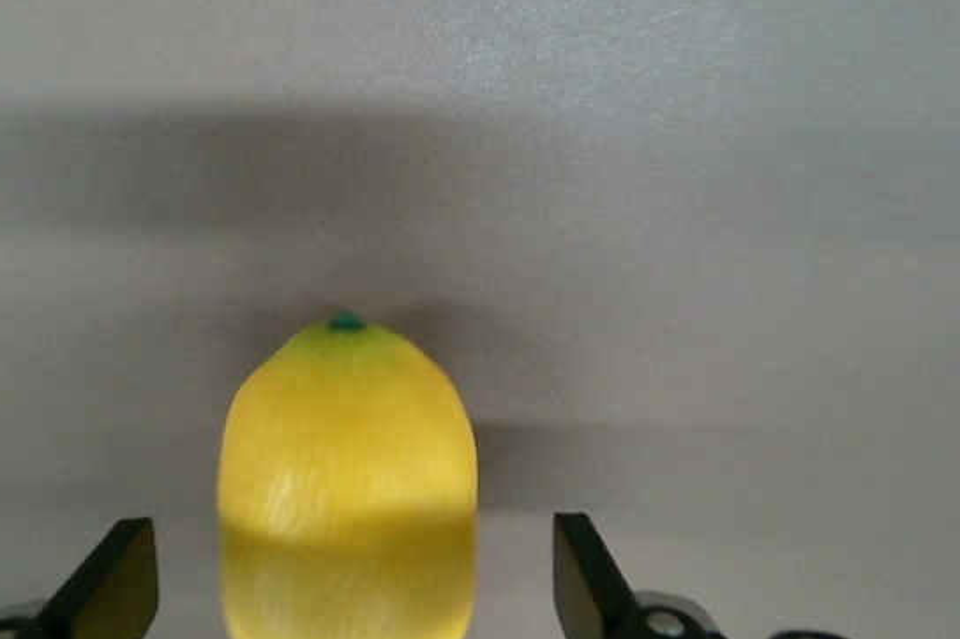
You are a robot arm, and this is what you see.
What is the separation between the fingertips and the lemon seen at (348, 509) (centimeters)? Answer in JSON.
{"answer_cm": 3.7}
